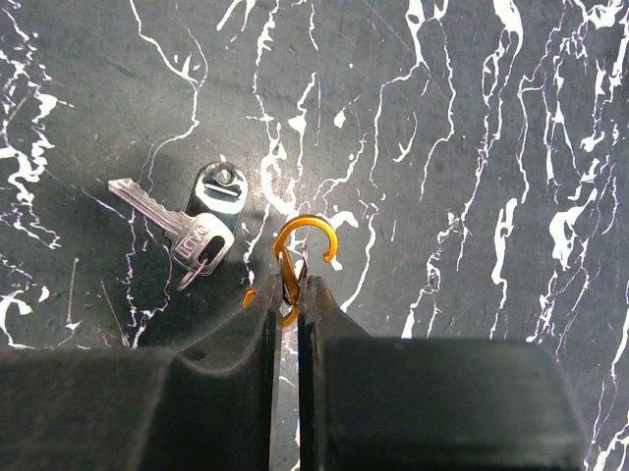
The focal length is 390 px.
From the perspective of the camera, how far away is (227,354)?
0.073m

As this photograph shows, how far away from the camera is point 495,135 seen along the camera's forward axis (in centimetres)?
22.0

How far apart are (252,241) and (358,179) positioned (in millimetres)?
61

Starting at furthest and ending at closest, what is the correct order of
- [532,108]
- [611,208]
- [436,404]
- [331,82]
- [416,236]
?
[611,208] → [532,108] → [416,236] → [331,82] → [436,404]

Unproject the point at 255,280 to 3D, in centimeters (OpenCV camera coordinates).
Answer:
(-2.8, 1.9, 17.7)

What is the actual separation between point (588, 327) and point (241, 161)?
267mm

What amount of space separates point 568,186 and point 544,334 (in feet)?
0.322

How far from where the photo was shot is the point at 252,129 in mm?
169

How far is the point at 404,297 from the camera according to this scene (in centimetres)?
20.9

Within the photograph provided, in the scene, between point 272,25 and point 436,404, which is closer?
point 436,404

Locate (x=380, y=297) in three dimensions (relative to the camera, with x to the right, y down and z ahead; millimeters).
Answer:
(35, 31, 204)

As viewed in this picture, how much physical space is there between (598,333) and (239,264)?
266 millimetres

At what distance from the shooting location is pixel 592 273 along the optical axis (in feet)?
0.875

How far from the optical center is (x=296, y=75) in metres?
0.173

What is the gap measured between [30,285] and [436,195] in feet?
0.622

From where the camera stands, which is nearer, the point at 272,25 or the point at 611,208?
the point at 272,25

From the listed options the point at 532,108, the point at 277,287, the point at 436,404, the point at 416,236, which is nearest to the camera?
the point at 436,404

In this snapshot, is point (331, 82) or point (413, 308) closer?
point (331, 82)

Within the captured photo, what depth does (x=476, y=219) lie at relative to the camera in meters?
0.221

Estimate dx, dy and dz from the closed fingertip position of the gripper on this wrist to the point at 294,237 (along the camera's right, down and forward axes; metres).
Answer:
(-0.002, -0.017, 0.032)

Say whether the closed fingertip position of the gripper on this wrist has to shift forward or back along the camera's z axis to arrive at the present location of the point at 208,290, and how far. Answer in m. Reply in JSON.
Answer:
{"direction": "forward", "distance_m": 0.021}

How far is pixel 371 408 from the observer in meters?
0.032

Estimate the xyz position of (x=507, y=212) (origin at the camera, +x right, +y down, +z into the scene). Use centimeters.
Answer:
(11.5, -1.6, 23.0)

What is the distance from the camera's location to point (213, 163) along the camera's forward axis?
164 mm

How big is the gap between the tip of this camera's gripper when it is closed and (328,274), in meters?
0.044

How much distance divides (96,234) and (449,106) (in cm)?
18.1

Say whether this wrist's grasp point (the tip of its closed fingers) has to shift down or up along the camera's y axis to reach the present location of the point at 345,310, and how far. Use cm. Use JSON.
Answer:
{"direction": "down", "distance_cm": 2.0}
